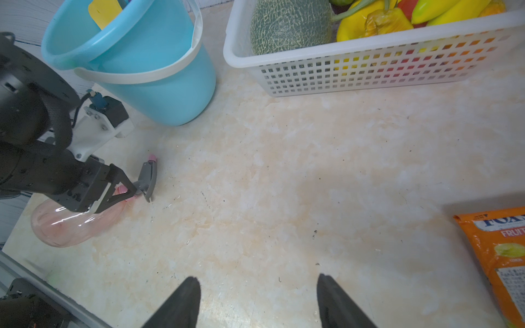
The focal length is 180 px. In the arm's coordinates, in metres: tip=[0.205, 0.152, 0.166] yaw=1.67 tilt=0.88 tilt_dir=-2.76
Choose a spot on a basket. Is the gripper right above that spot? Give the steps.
Basket: pixel (438, 53)
Where the gripper would land: (298, 262)
Error right in the image ≈ 0.168 m
Error up in the image ≈ 0.197 m
Image right, in the arm's axes = (cos(yaw), sin(yaw)) = (cos(1.67), sin(1.67)) = (-0.099, 0.995)
Image up, in the arm's axes = (-sin(yaw), cos(yaw)) = (-0.995, -0.099)
Move = error right * image right + error up * image up = 0.168 * (-0.099, 0.995) + 0.197 * (-0.995, -0.099) = (-0.213, 0.148) m
Target = tip + move = (0.205, 0.152) + (-0.213, 0.148) = (-0.008, 0.300) m
Length of the move = sqrt((-0.213)^2 + 0.148^2) = 0.259 m
Lined up (within 0.02 m)? 0.259 >= 0.02, so no
